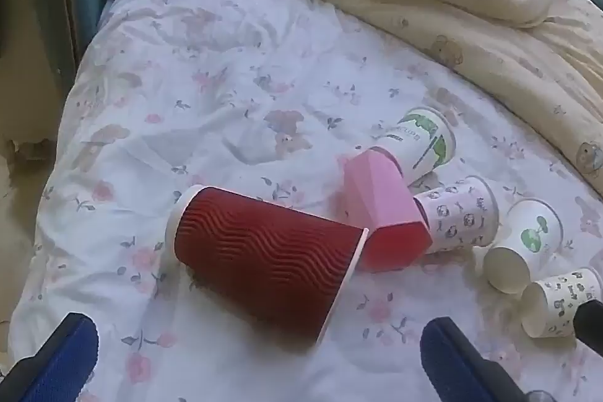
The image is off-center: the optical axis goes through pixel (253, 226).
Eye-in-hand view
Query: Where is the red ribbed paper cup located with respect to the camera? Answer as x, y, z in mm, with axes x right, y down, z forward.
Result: (16, 35, 231)
